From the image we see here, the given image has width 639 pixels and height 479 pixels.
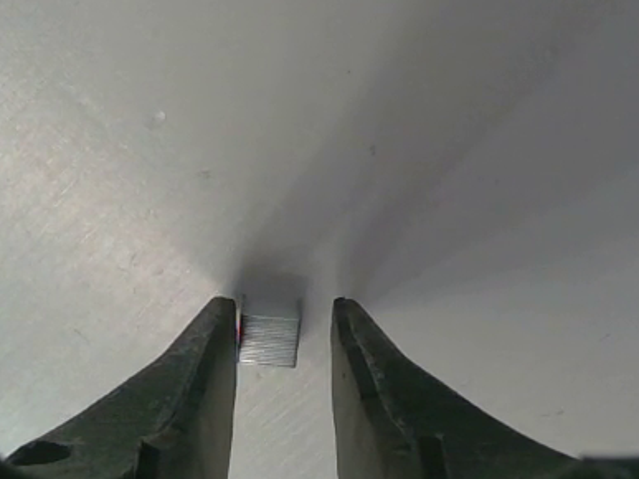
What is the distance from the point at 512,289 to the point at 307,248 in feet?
0.146

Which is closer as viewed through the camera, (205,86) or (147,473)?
(147,473)

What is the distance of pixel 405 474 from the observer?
6.6 centimetres

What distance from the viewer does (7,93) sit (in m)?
0.131

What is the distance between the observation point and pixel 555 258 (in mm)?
149

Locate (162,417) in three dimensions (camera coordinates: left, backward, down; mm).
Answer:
(19, -84, 21)

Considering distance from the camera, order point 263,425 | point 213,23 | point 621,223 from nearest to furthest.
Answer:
point 213,23
point 621,223
point 263,425

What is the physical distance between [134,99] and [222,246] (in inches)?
1.36

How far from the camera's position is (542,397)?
166mm

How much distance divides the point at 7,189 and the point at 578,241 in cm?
11.6

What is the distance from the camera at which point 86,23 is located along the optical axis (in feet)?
0.410

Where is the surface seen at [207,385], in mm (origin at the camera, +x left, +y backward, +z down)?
(16, -97, 20)

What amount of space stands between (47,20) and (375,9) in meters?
0.059

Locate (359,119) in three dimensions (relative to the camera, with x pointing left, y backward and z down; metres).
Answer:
(-0.007, -0.134, -0.023)

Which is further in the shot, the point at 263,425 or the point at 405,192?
the point at 263,425

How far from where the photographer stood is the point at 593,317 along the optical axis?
0.156 metres

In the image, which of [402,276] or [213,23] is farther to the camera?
[402,276]

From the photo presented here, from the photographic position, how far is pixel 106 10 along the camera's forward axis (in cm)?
12.4

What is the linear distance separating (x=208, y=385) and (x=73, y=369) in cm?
7.6

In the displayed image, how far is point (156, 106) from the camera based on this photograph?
0.435ft

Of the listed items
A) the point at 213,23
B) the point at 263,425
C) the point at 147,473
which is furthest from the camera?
the point at 263,425

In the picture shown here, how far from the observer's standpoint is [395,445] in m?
0.076

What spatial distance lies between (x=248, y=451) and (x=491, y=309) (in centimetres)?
6.8
